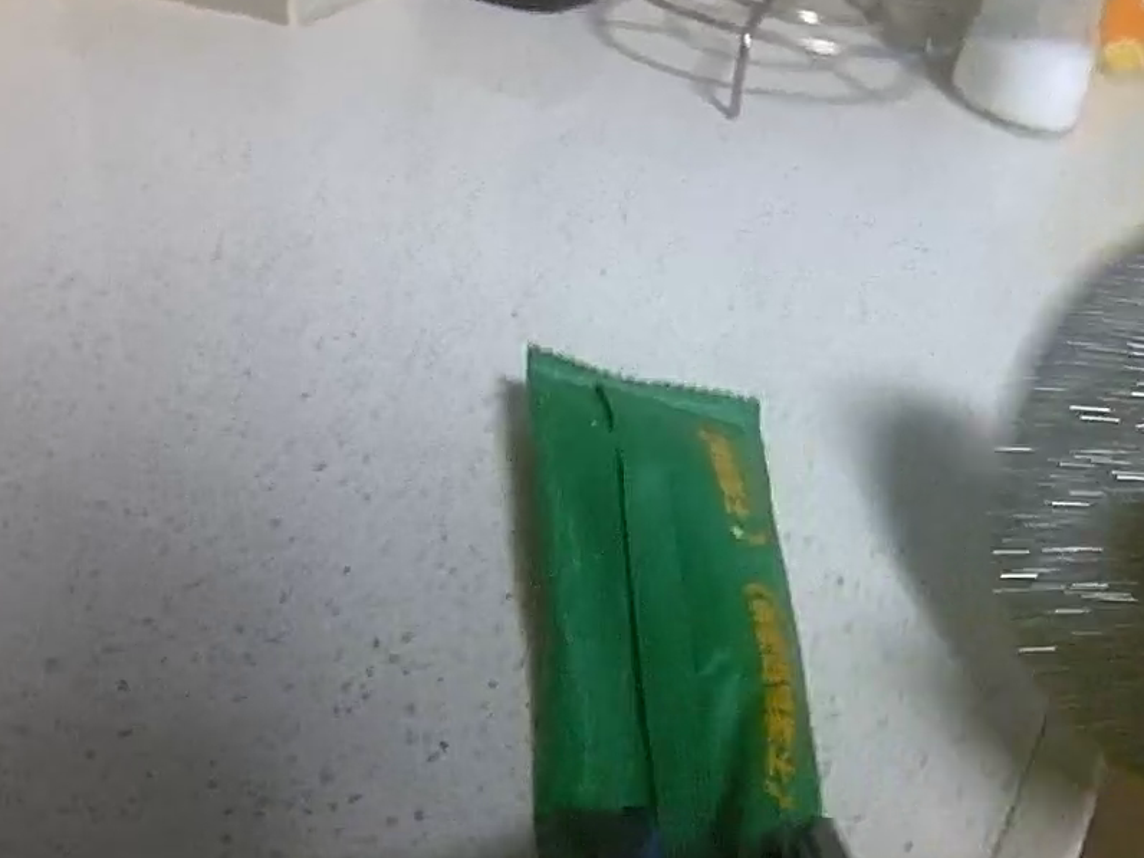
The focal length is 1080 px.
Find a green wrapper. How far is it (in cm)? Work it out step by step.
Location: (671, 627)
Edge pixels: (535, 746), (811, 735)
Span in the image = √((811 - 535)² + (746 - 735)²) = 276 px
Actual span ≈ 4.7 cm
Depth = focal length × actual span / span in the image = 1080 × 4.7 / 276 = 18.4 cm
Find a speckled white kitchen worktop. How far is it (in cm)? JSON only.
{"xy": [68, 440], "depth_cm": 21.2}
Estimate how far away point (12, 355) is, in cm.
22.7
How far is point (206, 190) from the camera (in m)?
0.292
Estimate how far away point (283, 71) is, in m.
0.358
